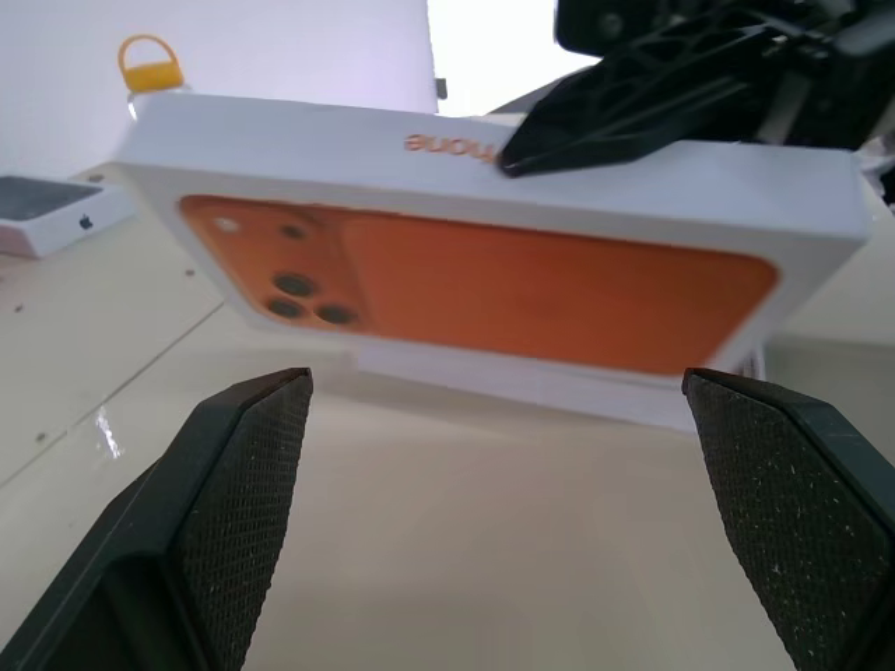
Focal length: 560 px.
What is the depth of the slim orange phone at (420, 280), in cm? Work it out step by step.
True size ~ 17.1 cm
Opposite edges: (214, 256), (744, 319)
Size in the image = sqrt((744 - 214)**2 + (319 - 256)**2) = 534 px
Distance from the camera = focal length * true size / size in the image = 560 * 17.1 / 534 = 17.9 cm
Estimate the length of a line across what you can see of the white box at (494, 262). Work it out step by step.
True size ~ 19.1 cm
Opposite edges: (177, 235), (813, 291)
Size in the image = sqrt((813 - 177)**2 + (291 - 235)**2) = 638 px
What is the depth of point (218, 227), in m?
0.175
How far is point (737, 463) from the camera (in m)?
0.084
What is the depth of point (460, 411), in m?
0.229
